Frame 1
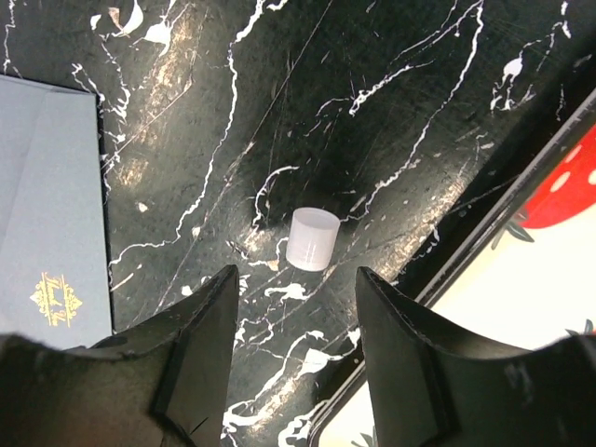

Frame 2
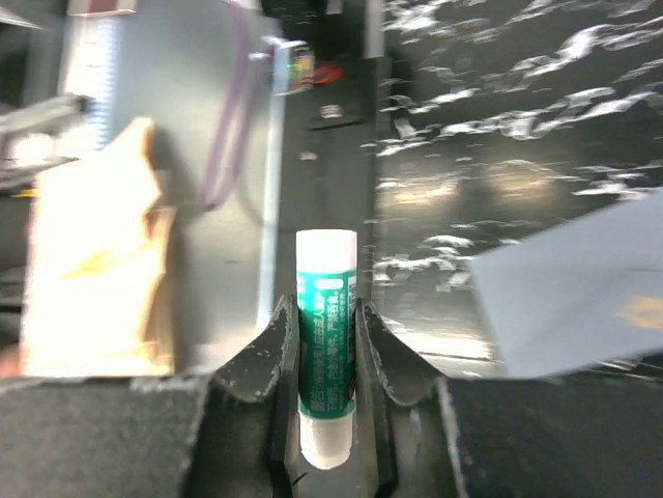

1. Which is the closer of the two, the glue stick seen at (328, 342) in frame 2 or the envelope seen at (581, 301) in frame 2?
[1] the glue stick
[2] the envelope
1
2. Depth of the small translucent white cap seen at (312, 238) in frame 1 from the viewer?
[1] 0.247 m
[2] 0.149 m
2
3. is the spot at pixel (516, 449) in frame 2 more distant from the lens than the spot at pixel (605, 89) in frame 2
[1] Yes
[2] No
2
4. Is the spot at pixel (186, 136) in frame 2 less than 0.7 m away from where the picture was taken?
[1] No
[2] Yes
2
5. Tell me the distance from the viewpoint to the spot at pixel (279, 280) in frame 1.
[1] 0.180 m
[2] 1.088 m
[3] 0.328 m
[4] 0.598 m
1
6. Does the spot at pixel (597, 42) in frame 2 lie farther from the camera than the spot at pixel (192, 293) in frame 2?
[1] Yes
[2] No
2
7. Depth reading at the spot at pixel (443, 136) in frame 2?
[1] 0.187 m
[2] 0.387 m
2
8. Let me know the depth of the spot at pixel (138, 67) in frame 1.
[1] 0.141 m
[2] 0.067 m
1
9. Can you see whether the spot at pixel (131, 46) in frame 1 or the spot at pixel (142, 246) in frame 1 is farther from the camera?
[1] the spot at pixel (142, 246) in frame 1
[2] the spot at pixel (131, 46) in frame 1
1
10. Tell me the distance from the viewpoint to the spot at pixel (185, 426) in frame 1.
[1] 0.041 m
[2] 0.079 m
2
